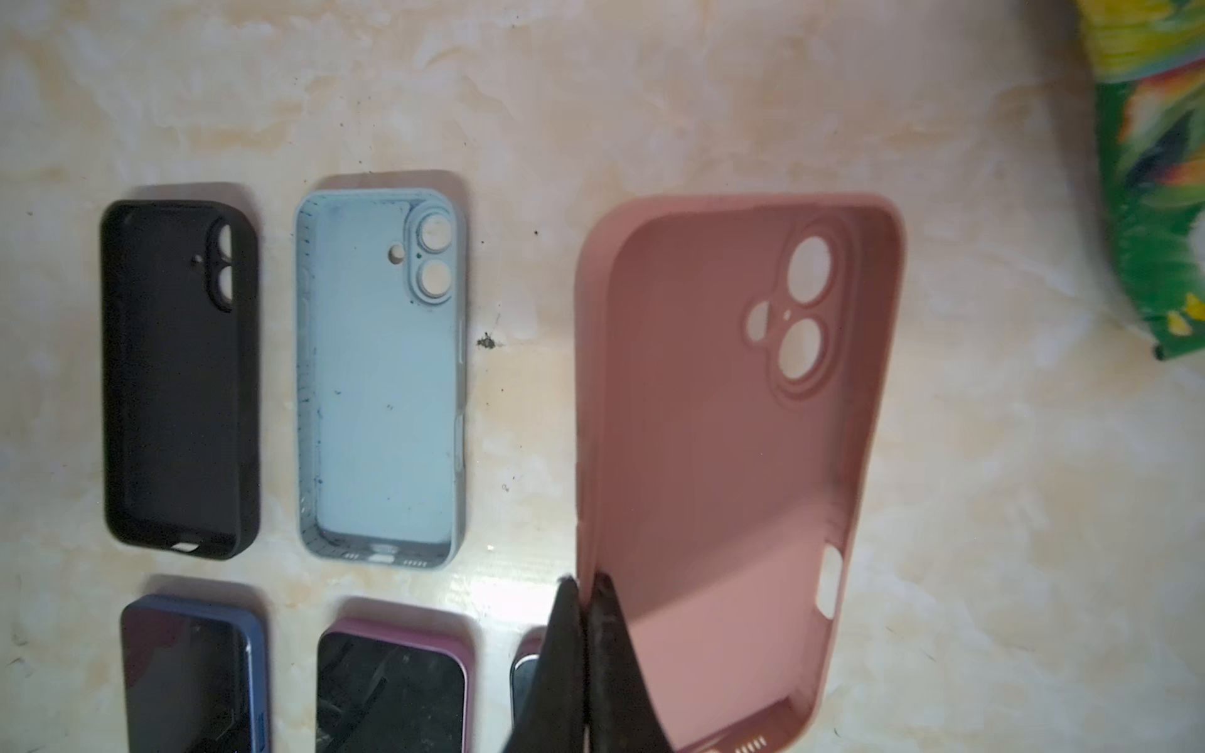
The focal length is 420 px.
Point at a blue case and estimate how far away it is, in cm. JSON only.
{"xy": [378, 333], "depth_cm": 18.7}
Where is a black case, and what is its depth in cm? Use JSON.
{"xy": [182, 338], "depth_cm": 19.4}
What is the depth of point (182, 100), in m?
0.192
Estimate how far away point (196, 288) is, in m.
0.191
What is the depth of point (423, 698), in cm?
18.5
